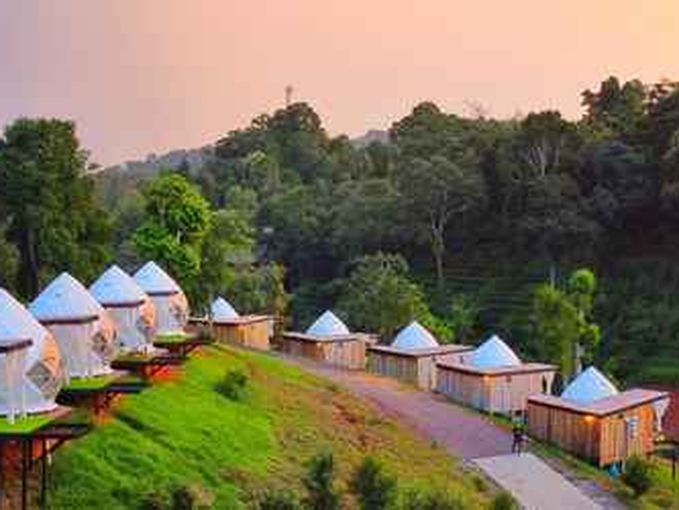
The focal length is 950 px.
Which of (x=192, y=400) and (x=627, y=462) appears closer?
(x=192, y=400)

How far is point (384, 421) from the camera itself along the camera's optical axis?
26906mm

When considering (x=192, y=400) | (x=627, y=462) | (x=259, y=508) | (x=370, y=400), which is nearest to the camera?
(x=259, y=508)

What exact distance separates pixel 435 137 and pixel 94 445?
213 ft

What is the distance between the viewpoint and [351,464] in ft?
68.4

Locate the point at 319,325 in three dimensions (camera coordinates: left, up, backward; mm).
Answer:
(954, -3295, -44646)

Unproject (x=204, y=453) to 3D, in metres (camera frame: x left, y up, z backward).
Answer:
(2.57, -3.79, -18.14)

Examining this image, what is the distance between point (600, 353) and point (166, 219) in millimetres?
27524

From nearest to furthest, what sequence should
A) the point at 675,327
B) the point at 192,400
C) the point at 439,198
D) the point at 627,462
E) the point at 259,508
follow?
the point at 259,508 → the point at 192,400 → the point at 627,462 → the point at 675,327 → the point at 439,198

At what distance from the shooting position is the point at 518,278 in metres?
65.6

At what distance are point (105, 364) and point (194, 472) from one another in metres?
4.92

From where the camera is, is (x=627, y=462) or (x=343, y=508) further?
(x=627, y=462)

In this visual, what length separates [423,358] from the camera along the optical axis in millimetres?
38295

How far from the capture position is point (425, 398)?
33975 millimetres

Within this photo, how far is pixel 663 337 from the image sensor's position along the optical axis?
53.0 metres

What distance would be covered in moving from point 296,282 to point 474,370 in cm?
4530

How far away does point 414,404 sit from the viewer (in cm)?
3215

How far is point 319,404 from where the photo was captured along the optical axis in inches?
1057

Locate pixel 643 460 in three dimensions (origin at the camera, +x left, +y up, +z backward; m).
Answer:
(-8.01, -5.41, -25.32)

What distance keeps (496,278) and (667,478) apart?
135ft

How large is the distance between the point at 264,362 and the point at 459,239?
40.3 metres

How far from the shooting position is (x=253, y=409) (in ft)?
76.8

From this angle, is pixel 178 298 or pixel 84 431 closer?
pixel 84 431
